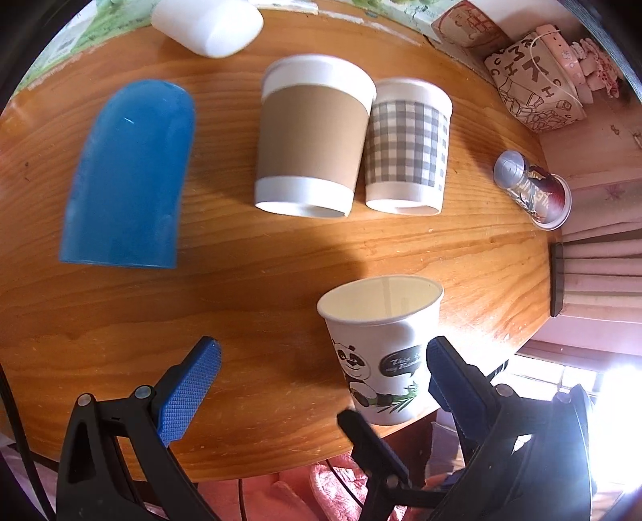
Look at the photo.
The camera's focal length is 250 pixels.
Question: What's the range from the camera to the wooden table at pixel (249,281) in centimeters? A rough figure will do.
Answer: 15

